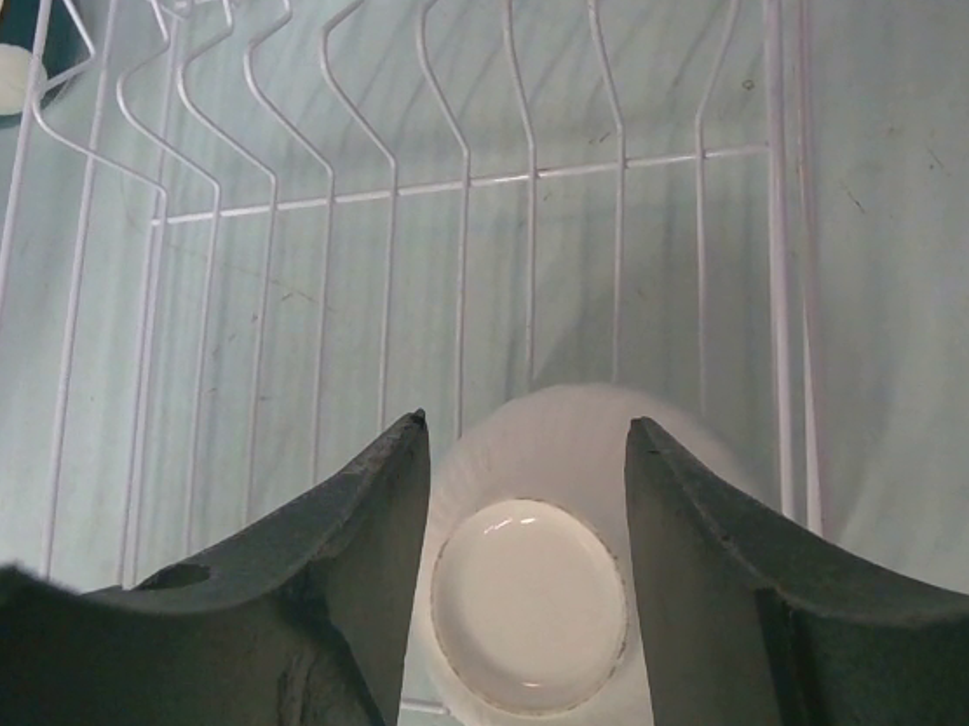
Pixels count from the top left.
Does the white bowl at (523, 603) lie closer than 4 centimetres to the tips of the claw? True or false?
false

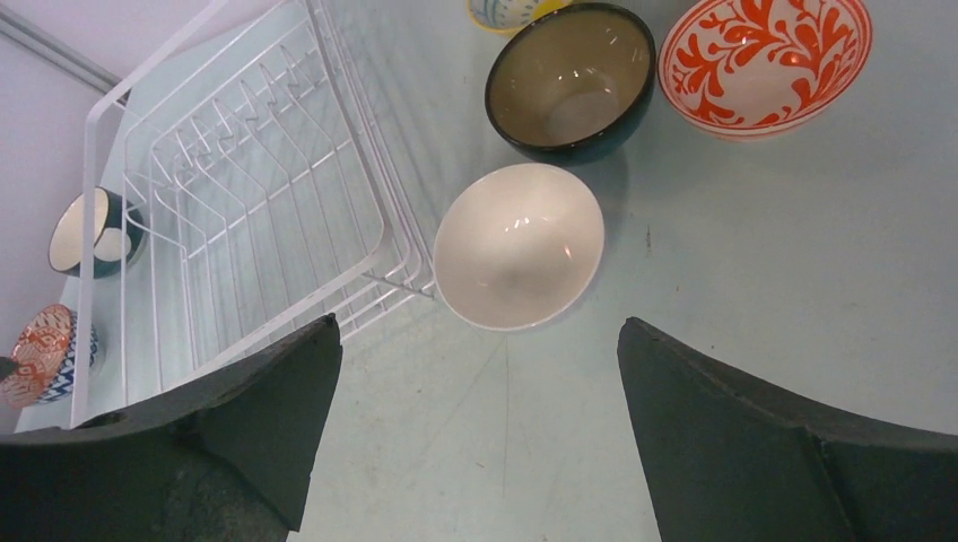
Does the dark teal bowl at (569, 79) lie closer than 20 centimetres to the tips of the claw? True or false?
false

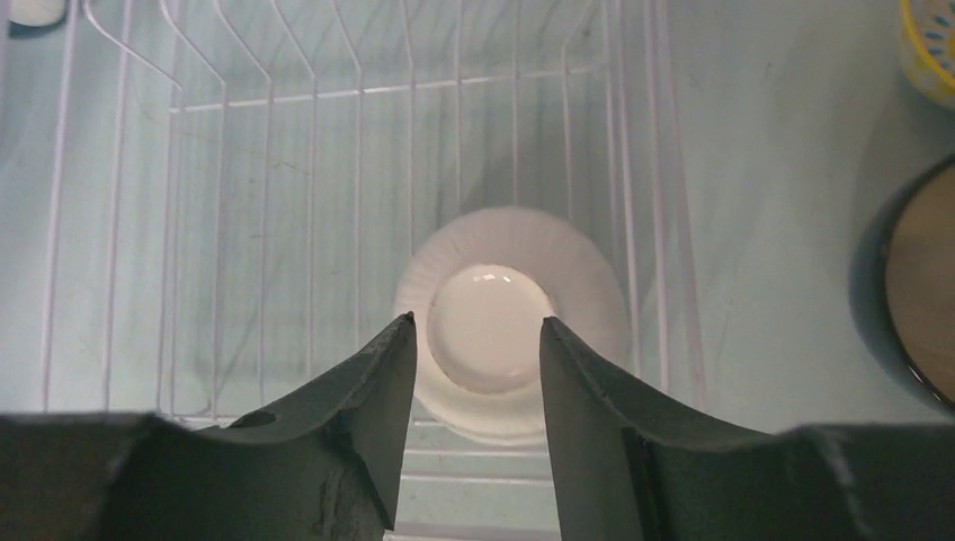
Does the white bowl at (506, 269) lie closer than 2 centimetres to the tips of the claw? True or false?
false

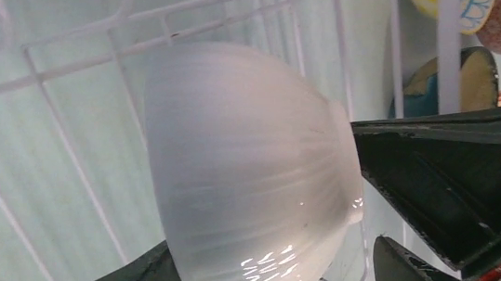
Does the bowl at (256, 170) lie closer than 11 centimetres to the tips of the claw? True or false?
true

